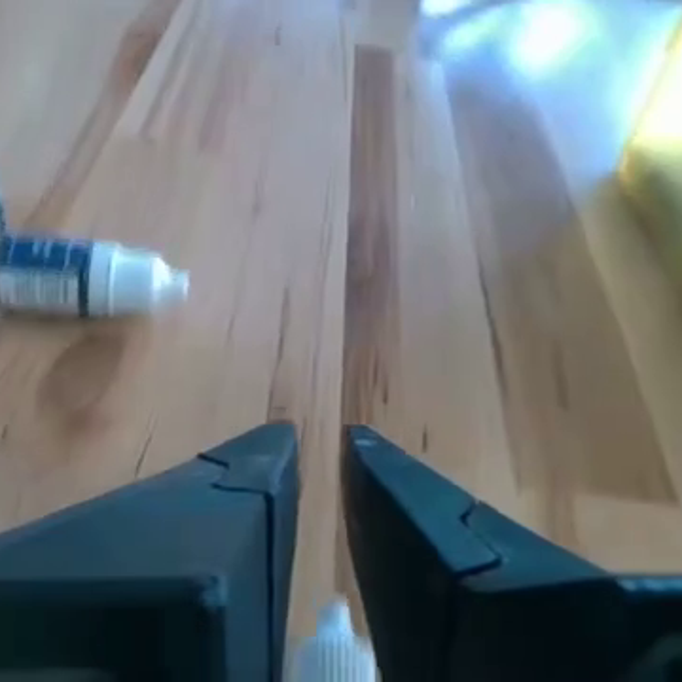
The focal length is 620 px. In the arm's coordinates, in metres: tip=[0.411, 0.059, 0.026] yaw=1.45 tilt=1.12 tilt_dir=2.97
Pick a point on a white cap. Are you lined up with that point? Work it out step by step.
White cap: pixel (334, 656)
Spot straight below the gripper: (297, 538)
Offset right in the image ≈ 0.007 m
Offset up in the image ≈ -0.024 m
Image right, in the arm's axes = (cos(yaw), sin(yaw)) = (cos(1.45), sin(1.45)) = (0.121, 0.993)
Image up, in the arm's axes = (-sin(yaw), cos(yaw)) = (-0.993, 0.121)
Move = offset right × image right + offset up × image up = 0.007 × (0.121, 0.993) + (-0.024) × (-0.993, 0.121) = (0.025, 0.004) m
New position = tip + move = (0.411, 0.059) + (0.025, 0.004) = (0.436, 0.063) m
Distance to move = √(0.025² + 0.004²) = 0.025 m
Lined up (within 0.02 m)? 0.025 ≥ 0.02, so no
